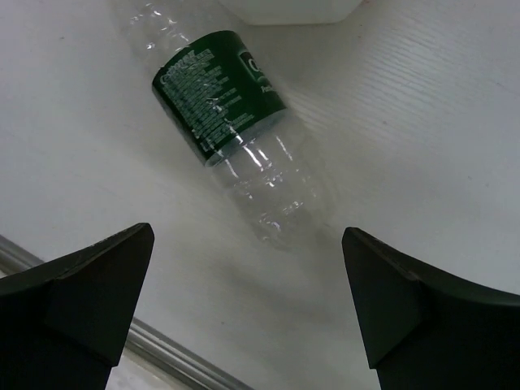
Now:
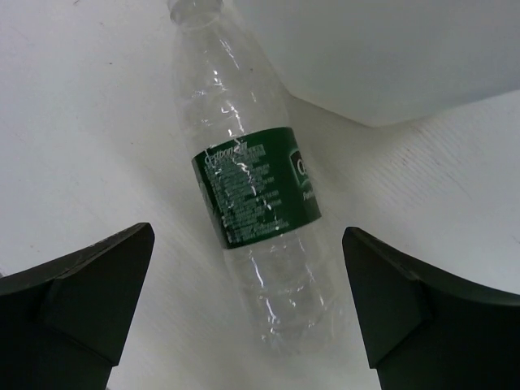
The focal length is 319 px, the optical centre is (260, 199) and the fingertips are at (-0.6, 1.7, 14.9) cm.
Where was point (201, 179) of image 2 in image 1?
[165, 103]
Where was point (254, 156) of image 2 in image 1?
[204, 61]
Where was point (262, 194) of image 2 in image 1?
[221, 95]
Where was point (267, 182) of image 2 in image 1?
[223, 82]
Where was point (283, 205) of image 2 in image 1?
[243, 100]
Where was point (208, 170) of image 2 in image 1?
[166, 89]
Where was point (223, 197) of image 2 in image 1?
[187, 111]
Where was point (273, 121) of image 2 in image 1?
[214, 25]
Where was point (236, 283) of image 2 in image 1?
[224, 193]
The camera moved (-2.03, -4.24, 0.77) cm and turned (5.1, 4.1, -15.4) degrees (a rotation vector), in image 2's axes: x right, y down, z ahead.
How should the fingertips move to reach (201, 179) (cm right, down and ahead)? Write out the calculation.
Match in image 1: (165, 103)
Lens distortion: small
Corrected for the turn = (165, 103) rotated by (-5.1, -4.1, 15.4) degrees = (168, 107)
Parallax in y = 107 - 179 = -72 px
Pixels from centre = 107 - 199 = -92 px
Depth = (focal length * move down - pixels from centre * move ahead) / parallax = (319 * (-4.24) - (-92) * 0.77) / (-72) = (-1352.56 - (-70.84)) / (-72) = -1281.72 / (-72) = 17.8 cm
Right of the camera = (x - centre x) * depth / focal length = (201 - 260) * 17.8 / 319 = -3.3 cm
Down from the camera = (y - centre y) * depth / focal length = (179 - 199) * 17.8 / 319 = -1.1 cm
From the fingertips = (right, down, depth) - fingertips = (-3.3, -1.1, 17.8) - (-0.6, 1.7, 14.9) = (-2.7, -2.8, 2.9) cm
If I closed now, would that point be between the fingertips? no
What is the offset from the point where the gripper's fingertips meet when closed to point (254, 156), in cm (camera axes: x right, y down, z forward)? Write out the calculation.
Match in image 1: (204, 61)
Lens distortion: small
Corrected for the turn = (204, 61) rotated by (-5.1, -4.1, 15.4) degrees = (217, 79)
Parallax in y = 79 - 156 = -77 px
Pixels from centre = 79 - 199 = -120 px
Depth = (focal length * move down - pixels from centre * move ahead) / parallax = (319 * (-4.24) - (-120) * 0.77) / (-77) = (-1352.56 - (-92.4)) / (-77) = -1260.16 / (-77) = 16.4 cm
Right of the camera = (x - centre x) * depth / focal length = (254 - 260) * 16.4 / 319 = -0.3 cm
Down from the camera = (y - centre y) * depth / focal length = (156 - 199) * 16.4 / 319 = -2.2 cm
From the fingertips = (right, down, depth) - fingertips = (-0.3, -2.2, 16.4) - (-0.6, 1.7, 14.9) = (0.3, -3.9, 1.5) cm
If I closed now, would that point be between the fingertips? no
